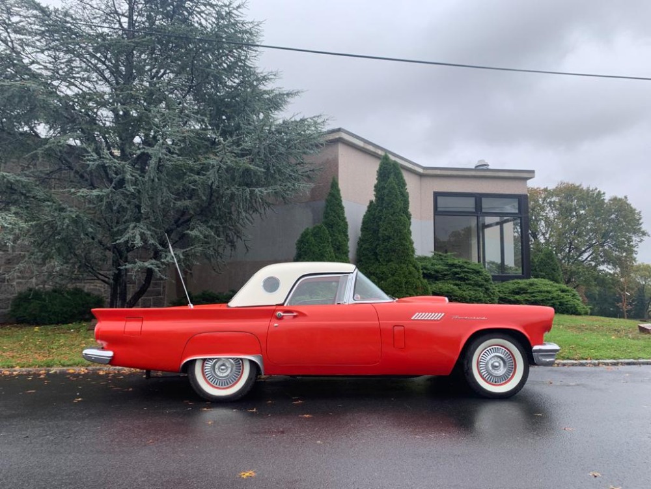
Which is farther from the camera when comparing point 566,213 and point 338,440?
point 566,213

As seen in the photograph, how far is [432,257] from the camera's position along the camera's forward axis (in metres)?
15.2

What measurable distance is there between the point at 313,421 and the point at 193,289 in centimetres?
1229

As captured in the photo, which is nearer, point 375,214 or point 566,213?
point 375,214

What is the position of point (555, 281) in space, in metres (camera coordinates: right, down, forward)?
(9.26, 1.48, 19.30)

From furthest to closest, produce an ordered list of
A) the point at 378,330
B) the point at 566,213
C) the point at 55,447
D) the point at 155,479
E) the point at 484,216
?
the point at 566,213 → the point at 484,216 → the point at 378,330 → the point at 55,447 → the point at 155,479

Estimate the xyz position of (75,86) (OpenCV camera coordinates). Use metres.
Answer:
(-5.39, -3.41, 10.35)

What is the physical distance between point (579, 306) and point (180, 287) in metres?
13.0

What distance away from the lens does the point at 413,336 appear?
17.4ft

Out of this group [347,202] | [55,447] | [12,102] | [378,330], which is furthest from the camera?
[347,202]

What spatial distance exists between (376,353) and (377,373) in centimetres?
26

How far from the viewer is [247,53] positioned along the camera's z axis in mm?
11398

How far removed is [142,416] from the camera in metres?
4.84

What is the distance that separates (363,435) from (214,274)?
12.1m

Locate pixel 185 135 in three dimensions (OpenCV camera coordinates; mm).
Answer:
(-2926, -2261, 10000)

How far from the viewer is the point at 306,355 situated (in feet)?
17.3

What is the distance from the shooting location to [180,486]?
3.20 meters

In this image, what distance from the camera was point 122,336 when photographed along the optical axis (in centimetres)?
531

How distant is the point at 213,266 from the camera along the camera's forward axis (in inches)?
482

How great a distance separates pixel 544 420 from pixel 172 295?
44.1 ft

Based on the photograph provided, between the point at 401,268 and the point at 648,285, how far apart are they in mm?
54887

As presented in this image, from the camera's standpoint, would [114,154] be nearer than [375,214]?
Yes

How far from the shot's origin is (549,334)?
33.8ft
